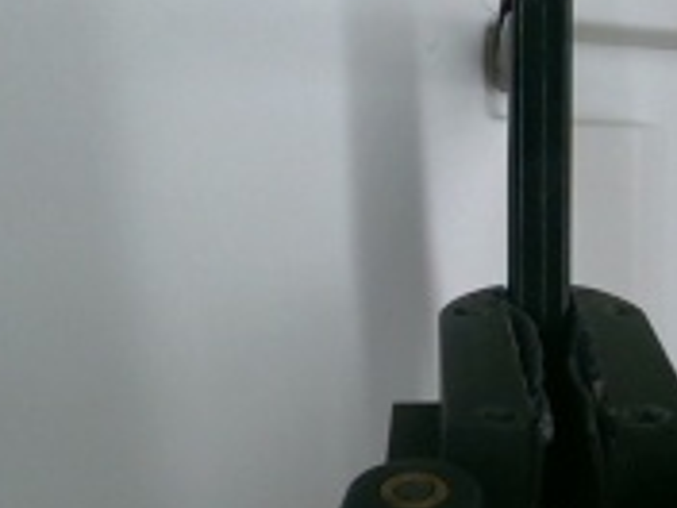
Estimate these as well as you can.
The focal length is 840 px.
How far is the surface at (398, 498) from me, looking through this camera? Around 7.2 cm.
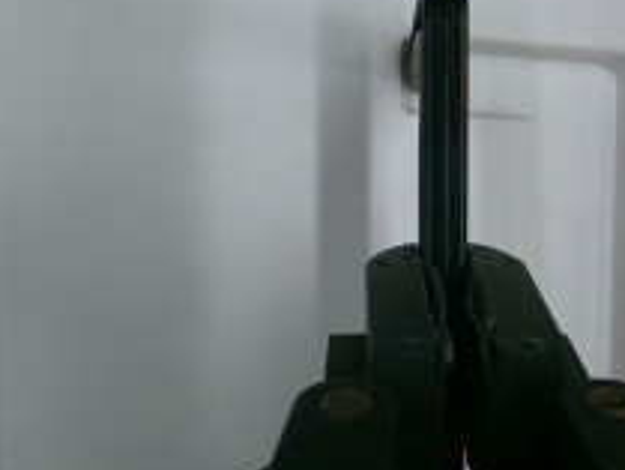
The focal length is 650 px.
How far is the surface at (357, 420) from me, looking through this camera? Around 6.9 cm.
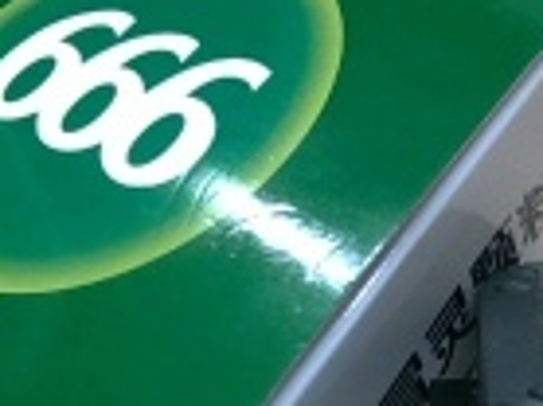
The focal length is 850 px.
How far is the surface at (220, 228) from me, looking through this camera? Around 9.5 cm.
